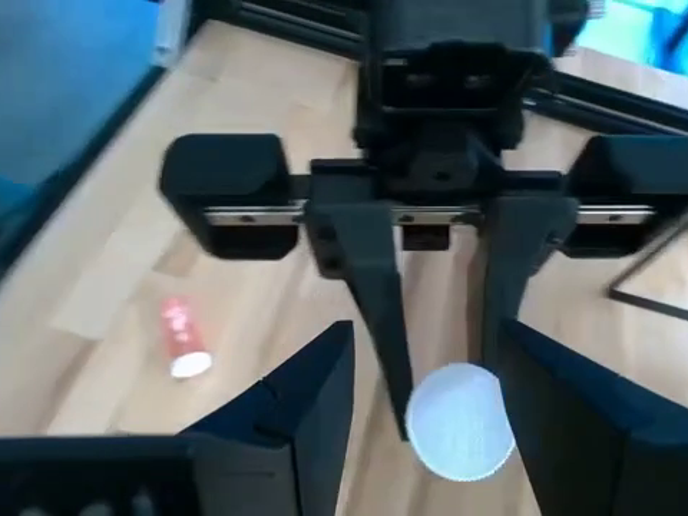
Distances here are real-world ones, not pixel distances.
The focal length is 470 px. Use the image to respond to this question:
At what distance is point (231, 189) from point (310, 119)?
0.40m

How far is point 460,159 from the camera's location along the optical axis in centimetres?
16.1

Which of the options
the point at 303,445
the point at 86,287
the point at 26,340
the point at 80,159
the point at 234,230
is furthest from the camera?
the point at 80,159

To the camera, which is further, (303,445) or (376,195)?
(376,195)

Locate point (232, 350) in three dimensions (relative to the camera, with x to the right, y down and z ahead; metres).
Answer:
(-0.089, 0.075, 0.385)

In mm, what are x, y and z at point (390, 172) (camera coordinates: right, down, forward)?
(17, -30, 165)

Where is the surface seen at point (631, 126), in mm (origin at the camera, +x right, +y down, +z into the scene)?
(368, -168, 559)

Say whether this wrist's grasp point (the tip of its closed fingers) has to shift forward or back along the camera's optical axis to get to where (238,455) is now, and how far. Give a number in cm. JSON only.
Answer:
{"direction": "back", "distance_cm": 6.4}

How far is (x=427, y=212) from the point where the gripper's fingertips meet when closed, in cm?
7.0

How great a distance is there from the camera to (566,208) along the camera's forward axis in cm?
16.0

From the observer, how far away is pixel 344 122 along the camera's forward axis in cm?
53.1

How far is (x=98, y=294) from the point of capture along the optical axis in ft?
1.31

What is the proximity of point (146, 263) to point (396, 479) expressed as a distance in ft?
0.90

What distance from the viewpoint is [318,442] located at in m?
0.07

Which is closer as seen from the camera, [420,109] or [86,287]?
[420,109]

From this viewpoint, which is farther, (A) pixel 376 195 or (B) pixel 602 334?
(B) pixel 602 334

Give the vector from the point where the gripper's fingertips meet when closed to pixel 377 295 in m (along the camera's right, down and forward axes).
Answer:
(-0.010, -0.006, 0.046)

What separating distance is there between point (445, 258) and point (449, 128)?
0.29m

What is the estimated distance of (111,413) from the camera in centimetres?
35.4

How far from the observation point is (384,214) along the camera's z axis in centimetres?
15.8

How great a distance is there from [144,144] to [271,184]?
38.2 centimetres

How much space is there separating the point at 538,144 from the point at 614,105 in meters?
0.14

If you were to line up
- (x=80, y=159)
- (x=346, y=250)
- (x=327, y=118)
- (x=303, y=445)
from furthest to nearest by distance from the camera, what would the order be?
(x=327, y=118), (x=80, y=159), (x=346, y=250), (x=303, y=445)

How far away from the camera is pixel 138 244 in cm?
42.8

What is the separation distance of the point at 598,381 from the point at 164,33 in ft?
1.96

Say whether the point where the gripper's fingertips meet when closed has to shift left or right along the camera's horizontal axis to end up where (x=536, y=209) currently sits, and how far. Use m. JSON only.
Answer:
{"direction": "right", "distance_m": 0.047}

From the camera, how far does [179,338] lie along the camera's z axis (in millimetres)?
384
